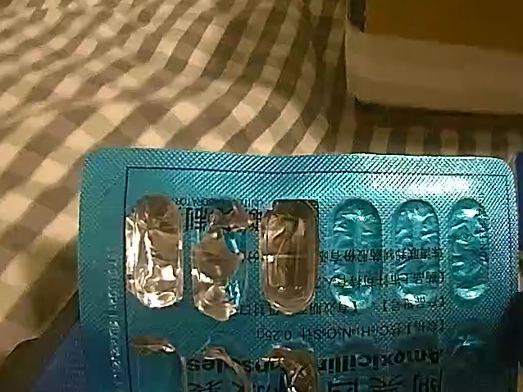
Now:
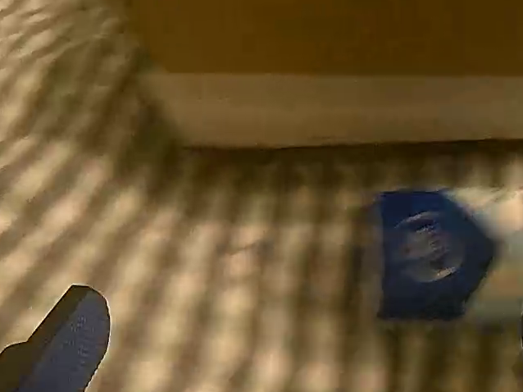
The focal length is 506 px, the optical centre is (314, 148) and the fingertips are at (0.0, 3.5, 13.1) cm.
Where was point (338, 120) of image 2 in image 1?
[483, 91]
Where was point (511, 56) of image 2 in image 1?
out of view
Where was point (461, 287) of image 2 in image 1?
out of view
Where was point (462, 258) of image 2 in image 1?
out of view
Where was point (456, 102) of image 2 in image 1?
out of view
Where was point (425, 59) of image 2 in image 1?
out of view
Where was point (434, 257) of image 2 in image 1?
out of view
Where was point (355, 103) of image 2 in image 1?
[498, 77]
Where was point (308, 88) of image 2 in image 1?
[470, 60]
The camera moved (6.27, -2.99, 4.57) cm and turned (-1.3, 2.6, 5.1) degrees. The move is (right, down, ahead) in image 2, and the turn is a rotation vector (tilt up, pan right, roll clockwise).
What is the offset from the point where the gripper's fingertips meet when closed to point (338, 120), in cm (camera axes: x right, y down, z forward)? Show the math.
Same point in image 1: (483, 91)
Lens distortion: too large to triangulate
Estimated depth ≈ 19.1 cm
Right of the camera = (x - centre x) * depth / focal length = (338 - 314) * 19.1 / 506 = 0.9 cm
Down from the camera = (y - centre y) * depth / focal length = (120 - 148) * 19.1 / 506 = -1.1 cm
From the fingertips = (right, down, depth) - fingertips = (0.9, -1.1, 19.1) - (0.0, 3.5, 13.1) = (0.9, -4.6, 6.0) cm
Between the fingers? no
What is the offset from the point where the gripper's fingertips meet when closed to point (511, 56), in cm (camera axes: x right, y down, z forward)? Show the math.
Same point in image 1: out of view, so can't triangulate
Estimated depth ≈ 16.1 cm
Right of the camera ≈ 6.7 cm
Down from the camera ≈ -3.1 cm
From the fingertips = (right, down, depth) - fingertips = (6.7, -3.1, 16.1) - (0.0, 3.5, 13.1) = (6.7, -6.6, 3.0) cm
Between the fingers? no
